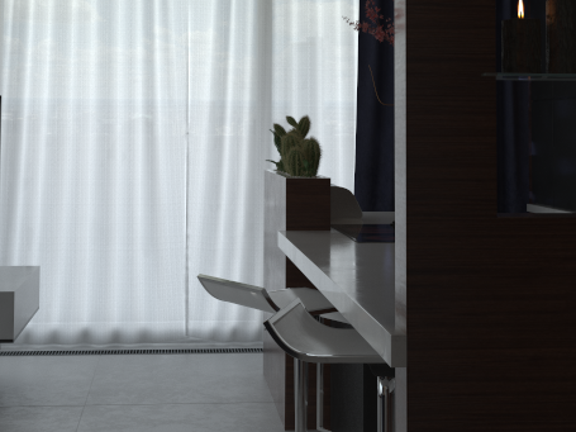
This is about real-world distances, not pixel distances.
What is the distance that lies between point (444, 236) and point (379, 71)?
402 centimetres

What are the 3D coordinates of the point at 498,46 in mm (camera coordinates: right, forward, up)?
(1180, 6220, 948)

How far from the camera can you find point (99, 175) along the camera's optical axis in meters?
6.03

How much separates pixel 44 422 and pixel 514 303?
2.81 meters

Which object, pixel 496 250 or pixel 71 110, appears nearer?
pixel 496 250

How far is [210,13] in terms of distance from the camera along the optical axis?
608cm

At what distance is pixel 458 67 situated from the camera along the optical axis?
2134 mm

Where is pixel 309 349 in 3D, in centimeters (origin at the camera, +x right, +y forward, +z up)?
(5, 269, -31)

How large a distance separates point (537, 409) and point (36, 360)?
3.95m

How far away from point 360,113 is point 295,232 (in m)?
1.93

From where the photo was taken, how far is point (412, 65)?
213cm

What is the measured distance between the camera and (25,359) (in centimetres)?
576

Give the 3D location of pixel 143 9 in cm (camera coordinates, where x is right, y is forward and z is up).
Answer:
(-79, 600, 112)

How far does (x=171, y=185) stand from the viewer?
6.09m

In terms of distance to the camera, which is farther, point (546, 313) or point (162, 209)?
point (162, 209)

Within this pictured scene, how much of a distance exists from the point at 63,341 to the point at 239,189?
123cm

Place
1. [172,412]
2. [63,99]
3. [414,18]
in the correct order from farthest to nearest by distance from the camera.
1. [63,99]
2. [172,412]
3. [414,18]

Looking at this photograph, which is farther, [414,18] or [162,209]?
[162,209]

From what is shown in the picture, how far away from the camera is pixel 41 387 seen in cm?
515

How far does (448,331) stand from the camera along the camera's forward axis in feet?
7.12

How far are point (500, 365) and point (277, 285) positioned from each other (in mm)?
2573

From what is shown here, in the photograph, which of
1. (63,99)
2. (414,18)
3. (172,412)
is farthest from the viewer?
(63,99)

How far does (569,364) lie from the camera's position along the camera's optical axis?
7.21ft
